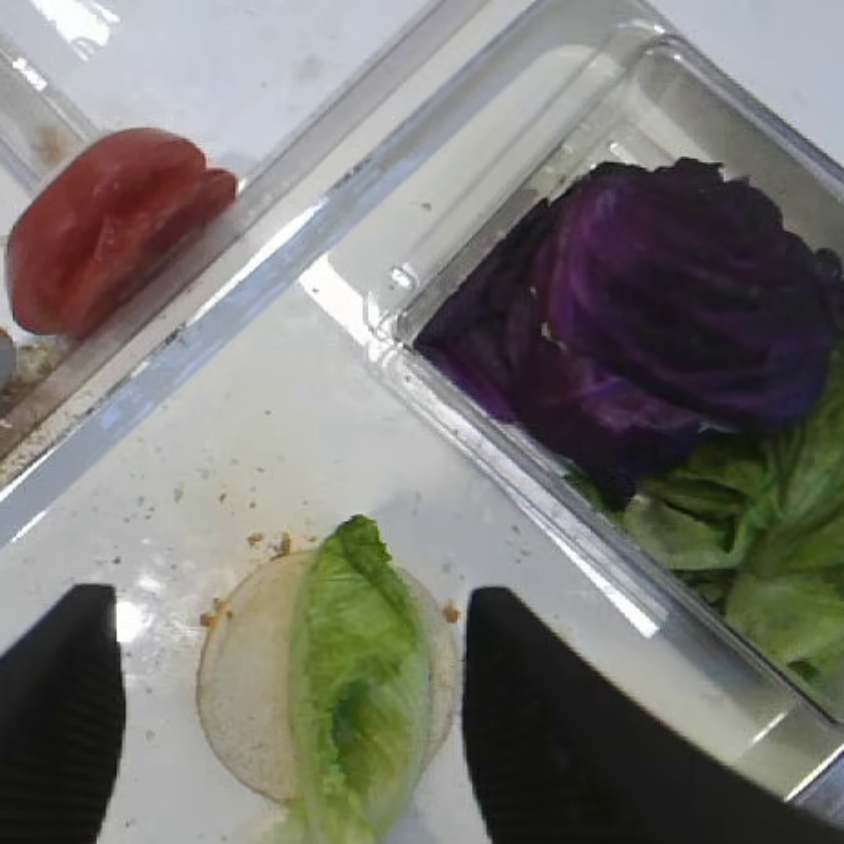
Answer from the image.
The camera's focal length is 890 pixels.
(1) If the gripper moves 20 cm in the direction it points, is it still short of the lettuce at column 360, row 660, or not? (Y/N)
Solution: N
(2) To center the lettuce at column 360, row 660 on the gripper's axis, what sideways and vertical motion is required?
Solution: I'd say 2.1 cm to the right and 9.9 cm down.
(3) Sideways move to line up with the purple cabbage, please.
Solution: About 11.5 cm to the right, I think.
(4) How much further along its pointing direction must the tool tip go to reach the level of the purple cabbage?
Solution: About 17.9 cm, forward only.
